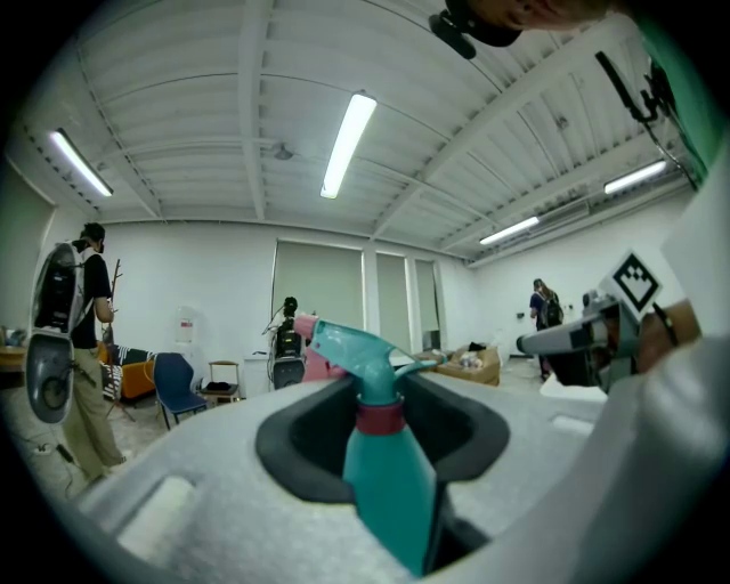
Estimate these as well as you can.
Prompt: i need the depth for the surface at (365, 203)
I need it in m. Number only.
Response: 2.38

Prompt: Is the surface at (217, 233) set back farther from the camera than the surface at (497, 228)? Reply YES or NO.
Response: NO

Prompt: Depth of the surface at (261, 268) from the viewer in m? Number only.
Response: 2.32

